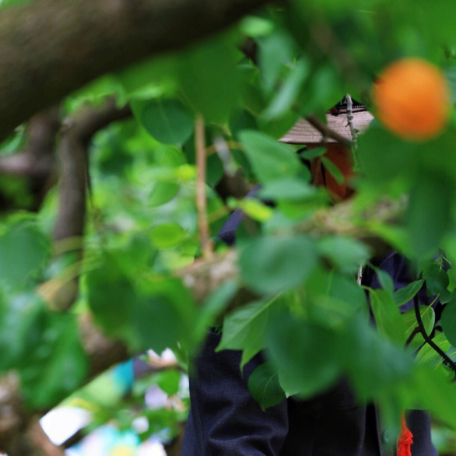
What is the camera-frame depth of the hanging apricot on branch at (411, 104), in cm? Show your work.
Opposite edges: (411, 58), (411, 139)
Real size across the view ≈ 7.1 cm
Size in pixels = 139 - 58 = 81 px
Focal length ≈ 3060 px
Distance = focal length × real size / size in pixels = 3060 × 7.1 / 81 = 268.2 cm
